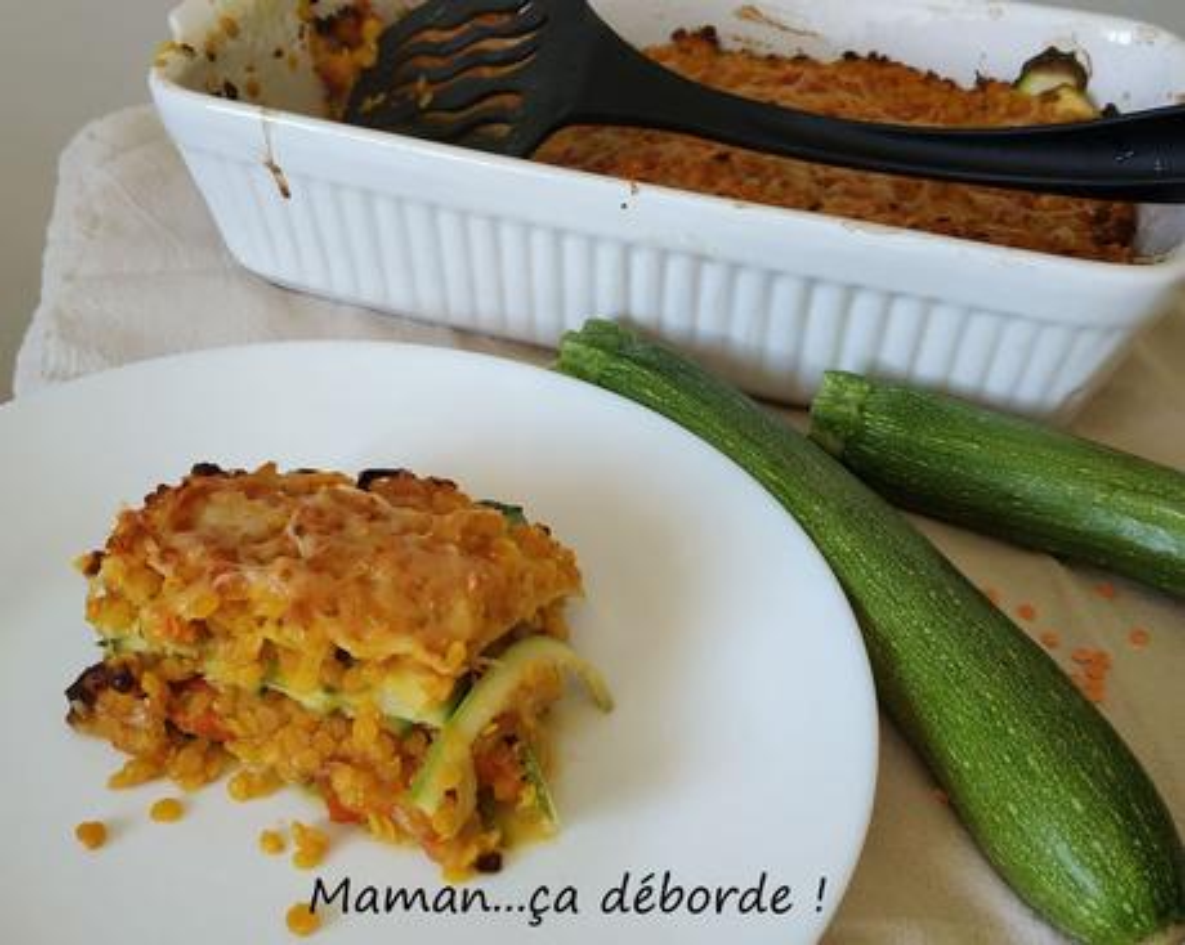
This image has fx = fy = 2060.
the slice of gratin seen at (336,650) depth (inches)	17
